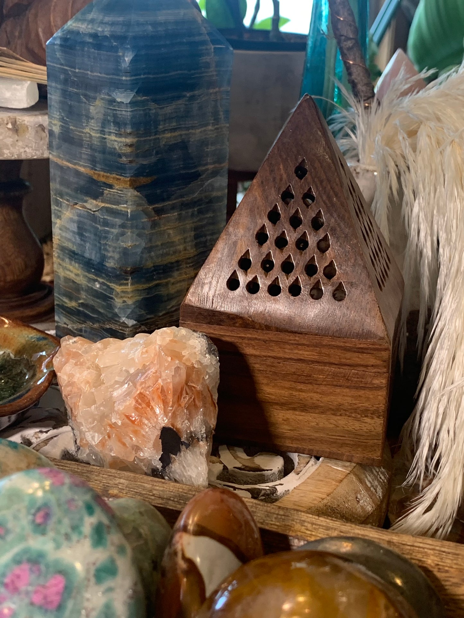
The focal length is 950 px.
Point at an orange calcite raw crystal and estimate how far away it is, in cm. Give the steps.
Position in the image: (143, 401)
Opposite edges: (56, 356), (211, 435)
Size in the image = √((211 − 56)² + (435 − 356)²) = 174 px
Real size ≈ 6.8 cm
Depth = focal length × real size ÷ size in the image = 950 × 6.8 ÷ 174 = 37.1 cm
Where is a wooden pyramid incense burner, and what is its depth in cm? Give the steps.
Position in the image: (302, 306)
Opposite edges: (299, 103), (307, 452)
Size in the image = √((307 − 299)² + (452 − 103)²) = 349 px
Real size ≈ 14.0 cm
Depth = focal length × real size ÷ size in the image = 950 × 14.0 ÷ 349 = 38.1 cm
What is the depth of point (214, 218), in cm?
47.1
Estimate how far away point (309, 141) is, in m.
0.378
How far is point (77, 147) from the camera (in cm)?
43.8
